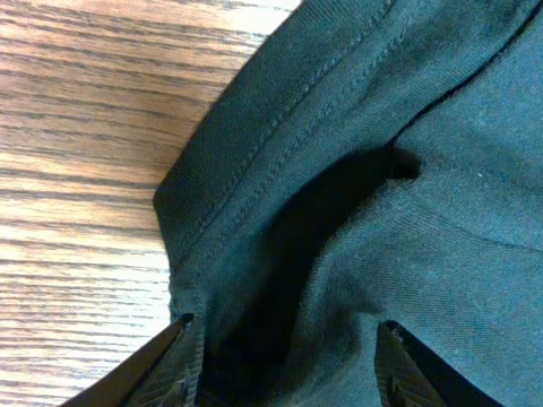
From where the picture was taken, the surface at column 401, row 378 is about 7.4 cm away.
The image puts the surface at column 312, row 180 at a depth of 11.2 cm.
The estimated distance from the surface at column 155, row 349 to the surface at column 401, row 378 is 5.0 cm.
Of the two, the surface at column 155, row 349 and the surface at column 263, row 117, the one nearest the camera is the surface at column 155, row 349.
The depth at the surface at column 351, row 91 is 10.3 cm.
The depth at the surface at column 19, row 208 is 11.1 cm.
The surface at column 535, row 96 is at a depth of 10.9 cm.
